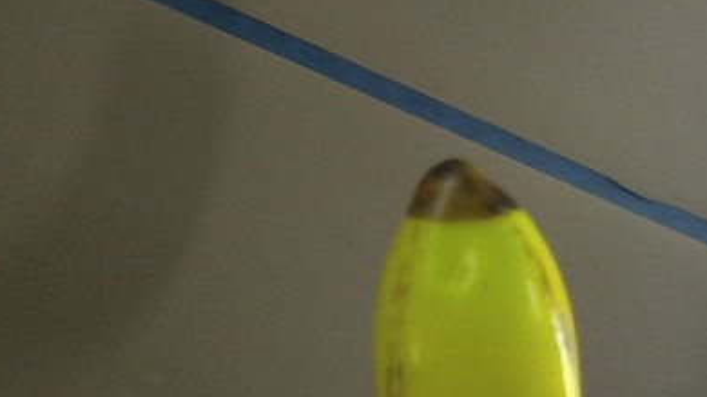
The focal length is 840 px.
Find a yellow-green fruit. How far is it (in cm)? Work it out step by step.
Location: (477, 372)
Opposite edges: (376, 338), (573, 338)
Apparent size = 573 - 376 = 197 px
Actual size ≈ 3.1 cm
Depth = focal length * actual size / apparent size = 840 * 3.1 / 197 = 13.2 cm
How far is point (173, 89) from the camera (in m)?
0.331
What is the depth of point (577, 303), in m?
0.360
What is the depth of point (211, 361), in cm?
32.7
